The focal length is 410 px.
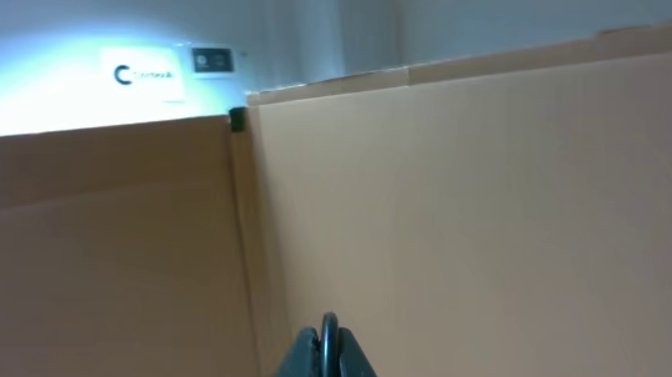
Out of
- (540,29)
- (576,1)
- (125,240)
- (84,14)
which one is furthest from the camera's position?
(84,14)

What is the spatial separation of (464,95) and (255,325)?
2.686 ft

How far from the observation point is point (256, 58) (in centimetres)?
234.0

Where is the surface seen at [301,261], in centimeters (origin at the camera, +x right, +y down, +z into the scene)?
(-8.8, 18.7, 103.0)

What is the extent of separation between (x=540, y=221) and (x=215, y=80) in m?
1.986

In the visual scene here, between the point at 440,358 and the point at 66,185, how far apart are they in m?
0.819

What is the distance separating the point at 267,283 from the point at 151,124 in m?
0.514

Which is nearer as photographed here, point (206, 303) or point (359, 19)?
point (206, 303)

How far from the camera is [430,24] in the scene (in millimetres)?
2033

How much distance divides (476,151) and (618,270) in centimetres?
24.7

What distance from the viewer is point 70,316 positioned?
81.9cm

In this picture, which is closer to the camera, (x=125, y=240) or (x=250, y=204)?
(x=125, y=240)

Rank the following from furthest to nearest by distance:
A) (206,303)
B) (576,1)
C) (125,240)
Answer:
1. (576,1)
2. (206,303)
3. (125,240)

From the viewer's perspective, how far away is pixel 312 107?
2.875 feet

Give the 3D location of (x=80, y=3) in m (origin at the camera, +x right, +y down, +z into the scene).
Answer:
(-1.163, -0.844, 1.818)

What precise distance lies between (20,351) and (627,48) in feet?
3.659

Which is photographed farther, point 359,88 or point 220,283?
point 220,283

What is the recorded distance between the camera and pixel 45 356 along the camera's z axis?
79.5 cm

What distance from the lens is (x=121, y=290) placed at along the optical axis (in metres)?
0.877

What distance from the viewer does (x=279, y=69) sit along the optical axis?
7.951 ft

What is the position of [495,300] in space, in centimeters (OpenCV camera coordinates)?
(26.1, 18.4, 66.4)

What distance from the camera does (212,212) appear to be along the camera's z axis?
997 mm

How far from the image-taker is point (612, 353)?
551mm
